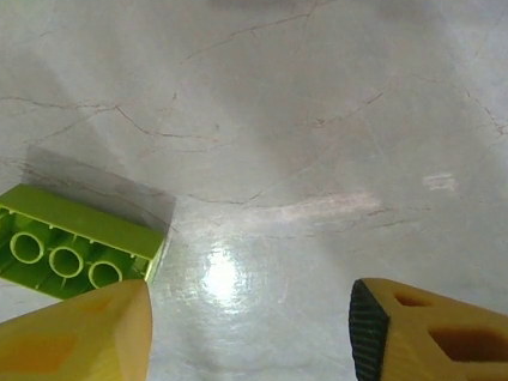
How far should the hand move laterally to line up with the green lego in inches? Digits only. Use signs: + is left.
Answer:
2.7
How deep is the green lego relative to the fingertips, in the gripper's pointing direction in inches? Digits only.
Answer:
2.9
